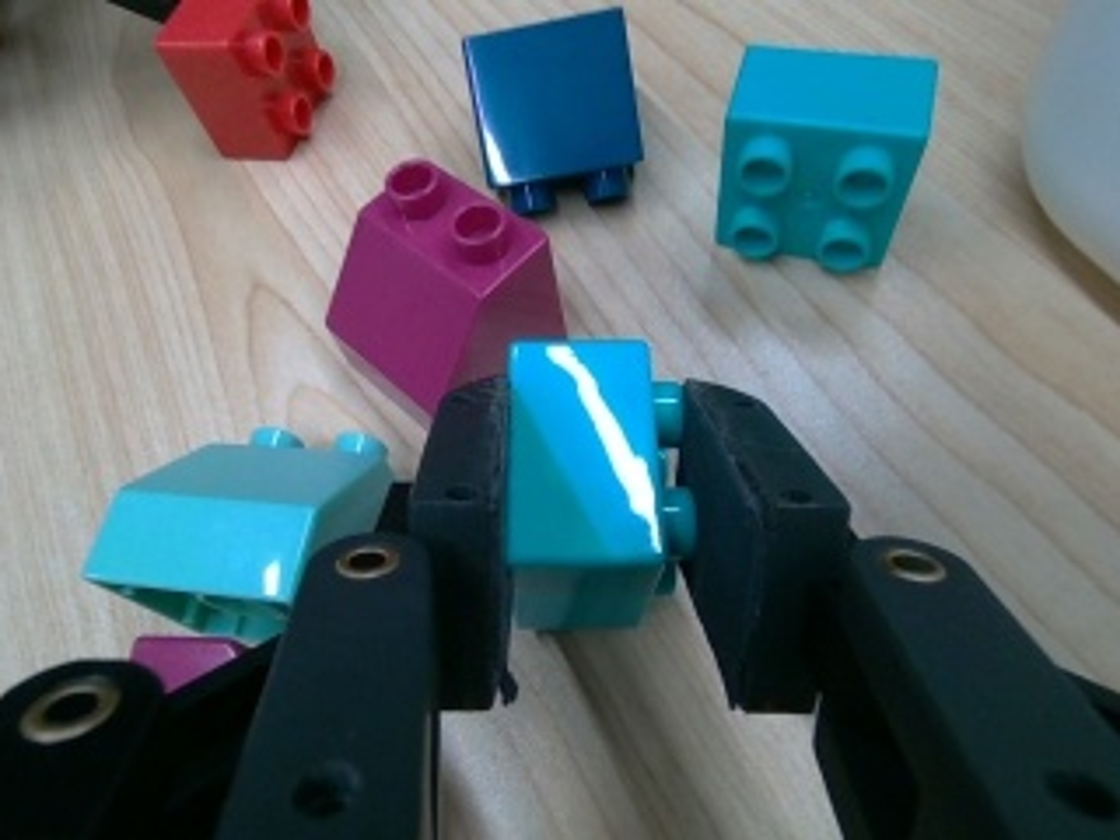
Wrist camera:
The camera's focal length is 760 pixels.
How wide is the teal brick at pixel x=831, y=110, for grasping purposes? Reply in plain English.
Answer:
That'd be about 30 millimetres.
